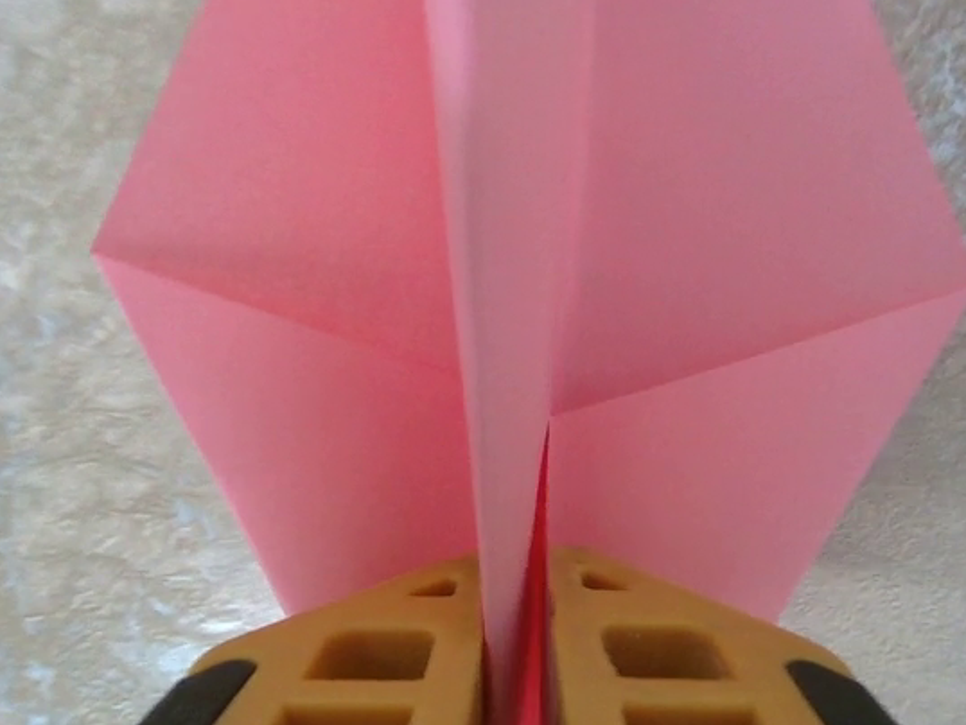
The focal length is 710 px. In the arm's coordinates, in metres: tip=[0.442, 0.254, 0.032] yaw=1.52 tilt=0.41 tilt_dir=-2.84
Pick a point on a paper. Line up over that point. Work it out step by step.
Paper: at (498, 178)
Going straight down, the gripper lands at: (539, 532)
Offset right in the picture ~ -0.002 m
Offset up in the picture ~ 0.052 m
Picture right, in the arm's axes = (cos(yaw), sin(yaw)) = (cos(1.52), sin(1.52)) = (0.051, 0.999)
Picture up, in the arm's axes = (-sin(yaw), cos(yaw)) = (-0.999, 0.051)
Move = offset right * picture right + offset up * picture up = -0.002 * (0.051, 0.999) + 0.052 * (-0.999, 0.051) = (-0.052, 0.001) m
Goal = tip + move = (0.442, 0.254) + (-0.052, 0.001) = (0.390, 0.255) m
Length of the move = sqrt((-0.052)**2 + 0.001**2) = 0.052 m
Lined up to begin with (within 0.02 m)? 0.052 >= 0.02, so no
